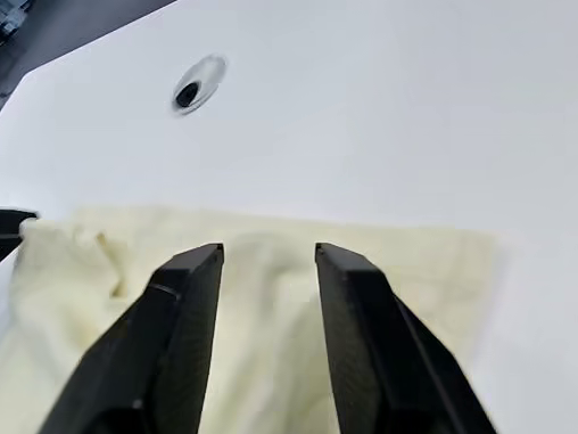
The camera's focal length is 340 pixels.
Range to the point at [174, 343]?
about 60 millimetres
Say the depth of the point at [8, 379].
about 259 millimetres
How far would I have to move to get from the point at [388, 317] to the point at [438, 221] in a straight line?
about 107 millimetres
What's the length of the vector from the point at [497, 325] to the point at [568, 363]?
about 23 millimetres
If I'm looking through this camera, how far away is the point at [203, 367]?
about 78 millimetres
